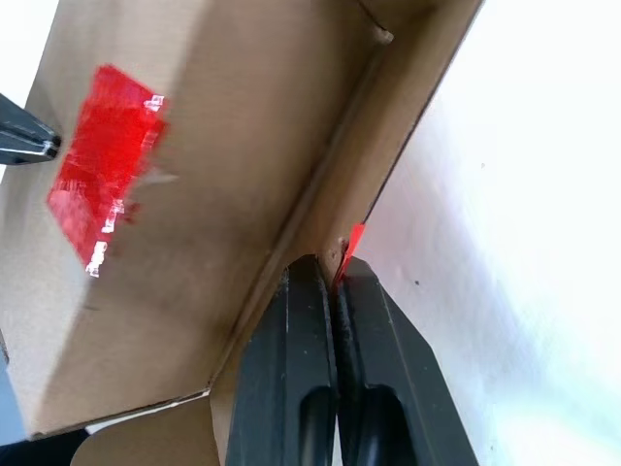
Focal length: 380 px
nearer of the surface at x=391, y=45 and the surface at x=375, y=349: The surface at x=375, y=349.
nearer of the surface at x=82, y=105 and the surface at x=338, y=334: The surface at x=338, y=334.
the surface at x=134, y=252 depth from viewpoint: 8.0 centimetres.
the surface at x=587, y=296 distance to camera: 9.1 centimetres.
